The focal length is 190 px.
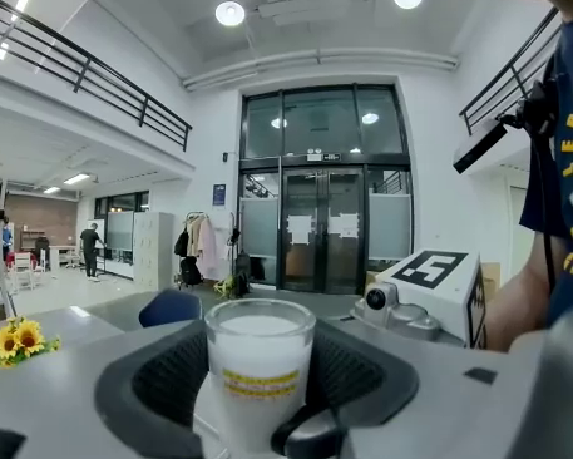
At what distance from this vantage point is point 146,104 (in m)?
2.457

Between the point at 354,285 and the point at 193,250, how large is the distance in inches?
122.79

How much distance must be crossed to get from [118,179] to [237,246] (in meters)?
3.906

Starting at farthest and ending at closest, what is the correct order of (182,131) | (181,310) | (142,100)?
(182,131) > (142,100) > (181,310)

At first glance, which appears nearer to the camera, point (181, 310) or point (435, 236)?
point (181, 310)

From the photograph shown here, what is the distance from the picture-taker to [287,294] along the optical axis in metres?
3.561

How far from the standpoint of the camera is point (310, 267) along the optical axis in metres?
3.713

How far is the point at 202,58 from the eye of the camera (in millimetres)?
3542

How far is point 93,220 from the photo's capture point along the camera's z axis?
4121 millimetres

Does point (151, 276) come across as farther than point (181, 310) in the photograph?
Yes

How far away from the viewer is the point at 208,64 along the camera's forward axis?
11.561 ft

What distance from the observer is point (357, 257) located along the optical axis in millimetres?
3570

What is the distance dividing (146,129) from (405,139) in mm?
5012

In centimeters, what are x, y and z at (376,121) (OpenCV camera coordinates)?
(198.5, -229.9, 361.8)

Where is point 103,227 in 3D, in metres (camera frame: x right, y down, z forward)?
(-5.437, -0.059, 4.119)

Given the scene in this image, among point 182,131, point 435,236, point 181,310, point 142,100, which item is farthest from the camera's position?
point 182,131

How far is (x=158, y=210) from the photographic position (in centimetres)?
392.3

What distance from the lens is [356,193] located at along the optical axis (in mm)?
3590

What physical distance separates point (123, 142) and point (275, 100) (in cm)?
334.9

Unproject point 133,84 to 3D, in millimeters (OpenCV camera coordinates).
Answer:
(-2476, -2489, 2072)

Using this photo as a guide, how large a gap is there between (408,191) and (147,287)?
5850 mm

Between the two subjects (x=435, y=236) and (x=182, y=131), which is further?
(x=182, y=131)

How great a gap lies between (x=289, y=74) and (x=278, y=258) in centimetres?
405.2
